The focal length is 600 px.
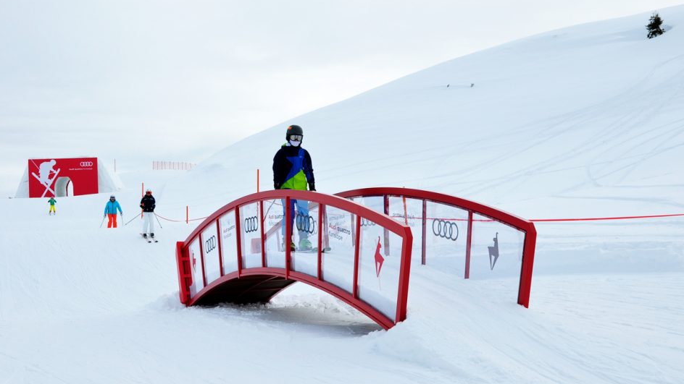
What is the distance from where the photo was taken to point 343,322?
8.72 m

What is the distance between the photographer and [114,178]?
40.4 m

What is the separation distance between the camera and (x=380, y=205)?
9.22 meters

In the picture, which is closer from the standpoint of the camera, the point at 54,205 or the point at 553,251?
the point at 553,251

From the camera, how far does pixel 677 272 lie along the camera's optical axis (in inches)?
326

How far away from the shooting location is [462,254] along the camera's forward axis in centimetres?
744

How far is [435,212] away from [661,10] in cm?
4687

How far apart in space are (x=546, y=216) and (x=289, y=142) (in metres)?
8.37

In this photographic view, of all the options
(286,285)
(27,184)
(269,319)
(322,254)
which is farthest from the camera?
(27,184)

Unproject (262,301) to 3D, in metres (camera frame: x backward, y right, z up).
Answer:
(-11.11, -1.47, -2.05)

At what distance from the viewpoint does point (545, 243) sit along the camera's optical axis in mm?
10623

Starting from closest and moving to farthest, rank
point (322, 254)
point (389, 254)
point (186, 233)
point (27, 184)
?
point (389, 254) < point (322, 254) < point (186, 233) < point (27, 184)

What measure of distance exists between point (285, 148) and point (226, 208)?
1403mm

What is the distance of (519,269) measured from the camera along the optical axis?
665cm

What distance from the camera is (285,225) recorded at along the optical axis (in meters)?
8.06

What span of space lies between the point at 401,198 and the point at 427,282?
1.58 m

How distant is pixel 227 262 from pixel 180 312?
122cm

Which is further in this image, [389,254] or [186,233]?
[186,233]

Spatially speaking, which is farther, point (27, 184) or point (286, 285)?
point (27, 184)

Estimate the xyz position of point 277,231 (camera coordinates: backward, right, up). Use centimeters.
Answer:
(-823, -89, -54)

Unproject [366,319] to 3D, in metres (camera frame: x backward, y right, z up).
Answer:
(-9.00, 0.38, -1.92)

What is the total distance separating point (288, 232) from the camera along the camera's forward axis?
7980 millimetres

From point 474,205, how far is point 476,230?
0.33 meters
